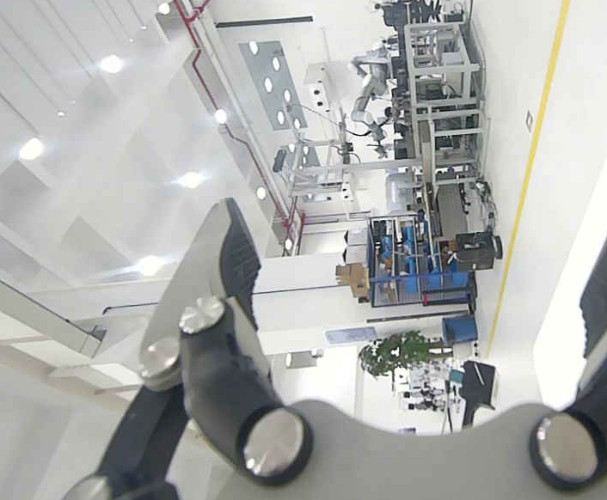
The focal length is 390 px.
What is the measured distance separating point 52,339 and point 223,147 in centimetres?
320.6

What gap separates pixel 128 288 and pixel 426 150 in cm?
417.6

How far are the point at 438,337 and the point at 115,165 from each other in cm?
483.7

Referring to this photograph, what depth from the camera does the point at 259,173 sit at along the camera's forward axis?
751.3cm

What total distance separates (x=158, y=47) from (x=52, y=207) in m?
2.372

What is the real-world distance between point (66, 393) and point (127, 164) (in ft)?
8.705

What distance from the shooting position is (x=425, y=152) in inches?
161.58

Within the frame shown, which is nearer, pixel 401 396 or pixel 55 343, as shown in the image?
pixel 55 343

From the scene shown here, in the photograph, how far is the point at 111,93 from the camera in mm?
5037

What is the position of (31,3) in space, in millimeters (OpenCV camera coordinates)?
(-2133, -2057, 3615)

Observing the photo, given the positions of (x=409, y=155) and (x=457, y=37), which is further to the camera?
(x=409, y=155)

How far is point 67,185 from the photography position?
4.801 metres

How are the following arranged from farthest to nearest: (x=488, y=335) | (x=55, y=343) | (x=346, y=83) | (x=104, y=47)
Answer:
(x=346, y=83)
(x=55, y=343)
(x=488, y=335)
(x=104, y=47)

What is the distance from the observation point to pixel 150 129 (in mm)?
5579

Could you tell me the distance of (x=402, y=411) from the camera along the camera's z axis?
22.475ft

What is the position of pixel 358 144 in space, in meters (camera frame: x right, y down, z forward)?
(0.704, -1.349, 4.802)

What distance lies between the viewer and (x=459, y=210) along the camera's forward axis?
4.367 metres

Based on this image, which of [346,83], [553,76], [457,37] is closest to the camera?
[553,76]

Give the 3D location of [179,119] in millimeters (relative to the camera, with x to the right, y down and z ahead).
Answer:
(-1675, -1901, 5954)

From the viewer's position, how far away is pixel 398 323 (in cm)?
581.4

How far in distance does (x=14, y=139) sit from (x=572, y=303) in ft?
14.866

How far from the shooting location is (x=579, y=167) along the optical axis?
1662 mm

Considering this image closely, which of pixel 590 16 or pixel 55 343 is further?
pixel 55 343
